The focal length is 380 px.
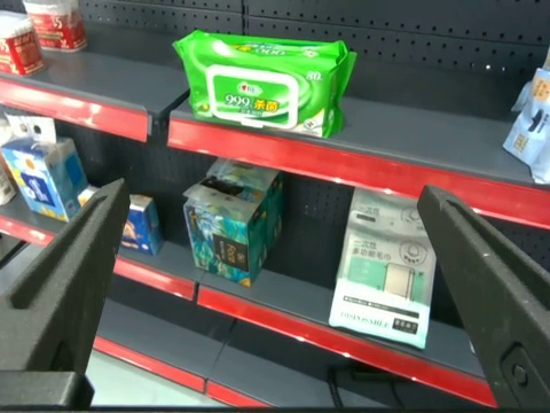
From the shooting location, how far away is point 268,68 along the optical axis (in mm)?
429

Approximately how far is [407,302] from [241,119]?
45.7 centimetres

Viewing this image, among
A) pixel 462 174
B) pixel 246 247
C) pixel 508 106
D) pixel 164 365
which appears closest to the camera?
pixel 462 174

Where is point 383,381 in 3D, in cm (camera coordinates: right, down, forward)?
(27.9, 45.6, 98.9)

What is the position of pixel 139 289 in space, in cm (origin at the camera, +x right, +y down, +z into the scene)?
(-43.9, 26.7, 116.6)

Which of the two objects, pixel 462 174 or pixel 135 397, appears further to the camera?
pixel 135 397

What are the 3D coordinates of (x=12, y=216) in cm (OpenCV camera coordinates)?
(-72.4, 2.7, 97.0)

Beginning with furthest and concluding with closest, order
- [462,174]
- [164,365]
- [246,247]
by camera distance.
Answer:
[164,365] → [246,247] → [462,174]

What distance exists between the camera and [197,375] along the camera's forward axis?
995mm

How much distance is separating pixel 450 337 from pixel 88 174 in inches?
37.69

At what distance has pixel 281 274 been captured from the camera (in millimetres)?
805

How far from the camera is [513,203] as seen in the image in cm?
42.4

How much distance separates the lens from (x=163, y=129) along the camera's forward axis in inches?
21.14

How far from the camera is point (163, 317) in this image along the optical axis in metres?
1.105

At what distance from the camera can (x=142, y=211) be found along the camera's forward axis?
0.765m

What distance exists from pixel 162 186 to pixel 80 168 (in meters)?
0.213

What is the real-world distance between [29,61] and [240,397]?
890 millimetres

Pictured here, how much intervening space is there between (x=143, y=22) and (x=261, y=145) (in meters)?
0.487

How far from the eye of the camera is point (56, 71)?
61.3 centimetres

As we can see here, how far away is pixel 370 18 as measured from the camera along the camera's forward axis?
64.3cm

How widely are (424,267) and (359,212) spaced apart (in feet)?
0.515

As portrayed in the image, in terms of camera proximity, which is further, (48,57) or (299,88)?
(48,57)
